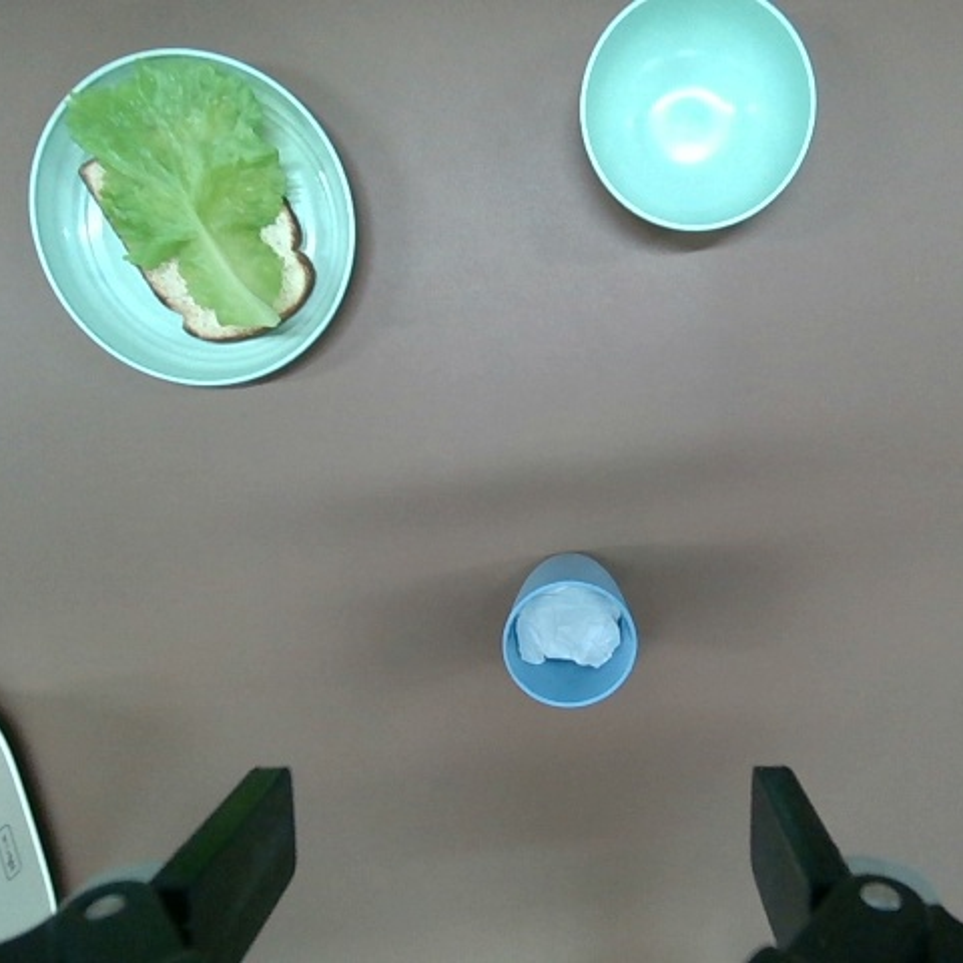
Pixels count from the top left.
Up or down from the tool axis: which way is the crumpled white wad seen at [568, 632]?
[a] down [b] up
a
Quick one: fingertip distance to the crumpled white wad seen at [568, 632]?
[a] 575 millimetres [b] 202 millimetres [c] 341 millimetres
c
